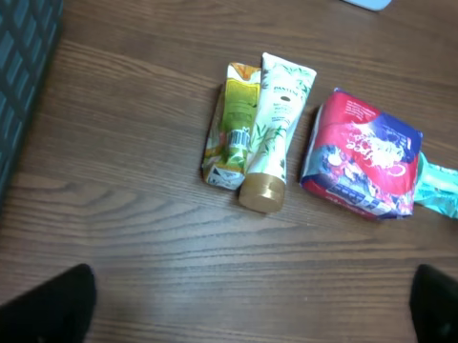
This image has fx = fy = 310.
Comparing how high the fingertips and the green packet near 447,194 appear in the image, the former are lower.
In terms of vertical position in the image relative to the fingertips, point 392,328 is further down.
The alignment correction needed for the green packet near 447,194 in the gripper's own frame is 26.3 cm right and 13.3 cm down.
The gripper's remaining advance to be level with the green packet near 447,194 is 28.1 cm.
